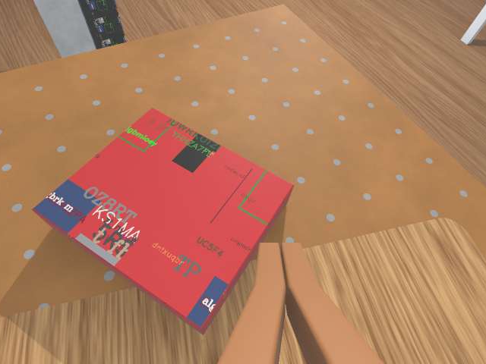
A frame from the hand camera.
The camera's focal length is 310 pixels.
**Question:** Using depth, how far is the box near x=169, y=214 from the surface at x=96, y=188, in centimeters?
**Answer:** 5.2 centimeters

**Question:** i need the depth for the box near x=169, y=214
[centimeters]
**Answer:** 19.9 centimeters

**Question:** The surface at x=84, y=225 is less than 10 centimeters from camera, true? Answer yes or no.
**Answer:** no

